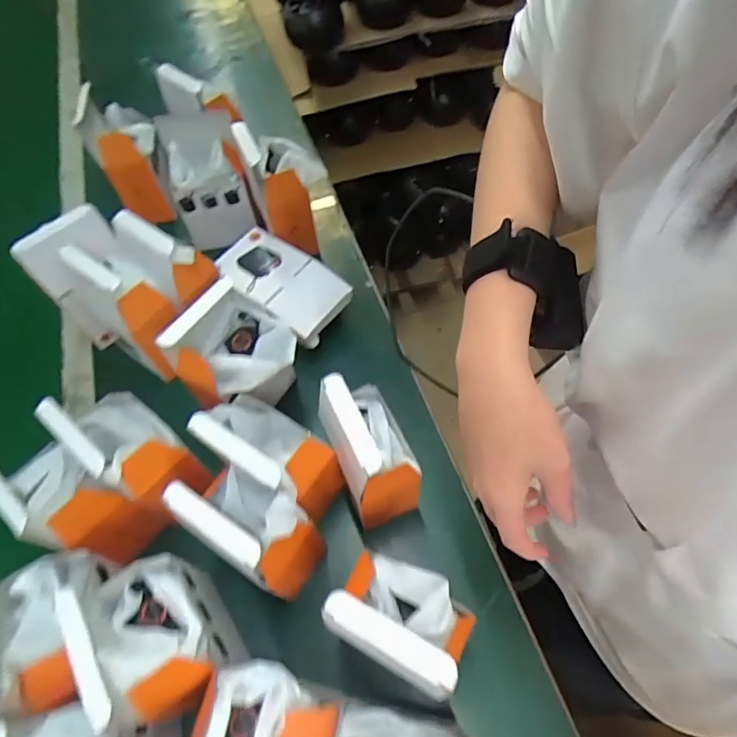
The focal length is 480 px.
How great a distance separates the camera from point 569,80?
22.5cm

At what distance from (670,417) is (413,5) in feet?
3.932

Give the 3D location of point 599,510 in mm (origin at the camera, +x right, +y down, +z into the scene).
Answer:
(172, 106, 361)

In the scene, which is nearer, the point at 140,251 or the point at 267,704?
the point at 267,704

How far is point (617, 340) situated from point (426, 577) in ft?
0.750

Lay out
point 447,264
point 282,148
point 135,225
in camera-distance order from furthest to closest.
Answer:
point 447,264 > point 282,148 > point 135,225

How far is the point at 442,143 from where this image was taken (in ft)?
4.371

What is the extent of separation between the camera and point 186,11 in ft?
3.902

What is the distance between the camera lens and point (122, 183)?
726 mm

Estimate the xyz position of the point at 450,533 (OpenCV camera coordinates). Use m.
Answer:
(0.094, 0.190, 0.555)

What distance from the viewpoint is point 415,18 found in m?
1.100

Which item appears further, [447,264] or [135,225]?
[447,264]

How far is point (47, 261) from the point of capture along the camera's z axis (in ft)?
1.722

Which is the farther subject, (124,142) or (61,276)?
(124,142)

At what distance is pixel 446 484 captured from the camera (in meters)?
0.576

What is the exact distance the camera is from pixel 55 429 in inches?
16.27

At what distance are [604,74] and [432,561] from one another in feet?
1.567

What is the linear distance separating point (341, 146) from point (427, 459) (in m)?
0.994

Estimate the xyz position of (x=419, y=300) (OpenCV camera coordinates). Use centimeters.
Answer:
(16.4, -21.7, 155.3)

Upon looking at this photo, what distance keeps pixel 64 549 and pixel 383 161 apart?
3.869 ft

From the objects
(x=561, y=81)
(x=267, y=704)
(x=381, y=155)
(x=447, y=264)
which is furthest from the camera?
(x=447, y=264)

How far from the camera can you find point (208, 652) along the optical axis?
0.374 m

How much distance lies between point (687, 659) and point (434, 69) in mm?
1275
